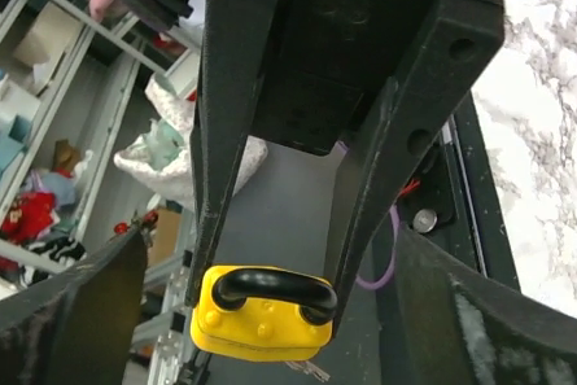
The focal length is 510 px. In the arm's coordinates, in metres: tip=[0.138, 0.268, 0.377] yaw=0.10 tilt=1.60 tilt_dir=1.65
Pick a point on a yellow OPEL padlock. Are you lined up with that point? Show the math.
Yellow OPEL padlock: at (257, 313)
Where the gripper would land, going straight down: (352, 285)
Gap right in the image ≈ -0.023 m
Gap up in the image ≈ -0.010 m
Image right, in the arm's axes = (cos(yaw), sin(yaw)) = (cos(0.10), sin(0.10)) = (0.995, 0.100)
Image up, in the arm's axes = (-sin(yaw), cos(yaw)) = (-0.100, 0.995)
Move = gap right × image right + gap up × image up = -0.023 × (0.995, 0.100) + (-0.010) × (-0.100, 0.995) = (-0.022, -0.012) m
New position = tip + move = (0.138, 0.268) + (-0.022, -0.012) = (0.116, 0.256) m
Length of the move = √((-0.022)² + (-0.012)²) = 0.025 m
Lined up (within 0.02 m)? 0.025 ≥ 0.02, so no
